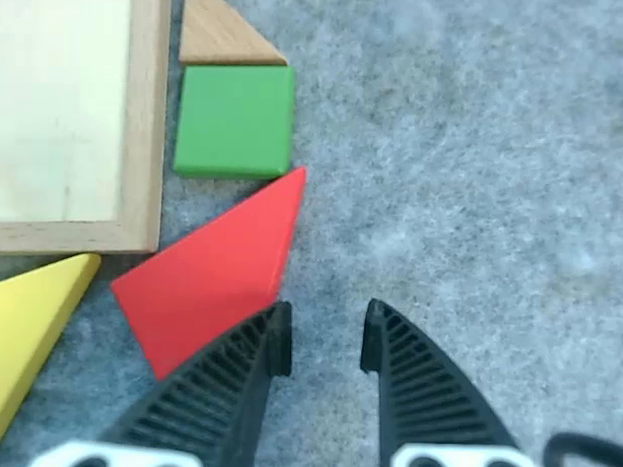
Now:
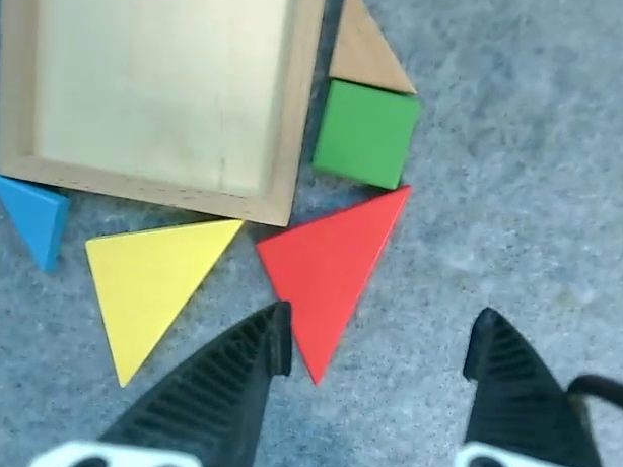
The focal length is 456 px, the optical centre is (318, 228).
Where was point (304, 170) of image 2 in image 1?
[172, 182]
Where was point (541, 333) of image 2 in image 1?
[546, 344]
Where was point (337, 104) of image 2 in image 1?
[193, 91]
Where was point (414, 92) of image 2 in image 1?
[284, 61]
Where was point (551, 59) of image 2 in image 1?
[435, 7]
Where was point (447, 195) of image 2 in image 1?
[359, 177]
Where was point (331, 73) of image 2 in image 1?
[181, 59]
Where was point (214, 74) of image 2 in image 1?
[52, 93]
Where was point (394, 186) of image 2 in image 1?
[281, 170]
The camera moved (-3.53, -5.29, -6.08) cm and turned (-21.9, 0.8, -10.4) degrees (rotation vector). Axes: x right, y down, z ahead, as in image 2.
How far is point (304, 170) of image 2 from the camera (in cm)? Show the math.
In image 1: (172, 182)
Lens distortion: small
With the camera's turn undone = (172, 182) rotated by (21.9, -0.8, 10.4) degrees = (174, -43)
Parallax in y = -43 - 170 = -213 px
Pixels from centre = -43 - 228 = -271 px
Depth = (focal length · move down - pixels from centre · move ahead) / parallax = (456 · (-5.29) - (-271) · (-6.08)) / (-213) = (-2412.24 - 1647.68) / (-213) = -4059.92 / (-213) = 19.1 cm
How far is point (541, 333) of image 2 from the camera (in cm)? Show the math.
In image 1: (546, 344)
Lens distortion: small
With the camera's turn undone = (546, 344) rotated by (21.9, -0.8, 10.4) degrees = (522, 205)
Parallax in y = 205 - 333 = -128 px
Pixels from centre = 205 - 228 = -23 px
Depth = (focal length · move down - pixels from centre · move ahead) / parallax = (456 · (-5.29) - (-23) · (-6.08)) / (-128) = (-2412.24 - 139.84) / (-128) = -2552.08 / (-128) = 19.9 cm
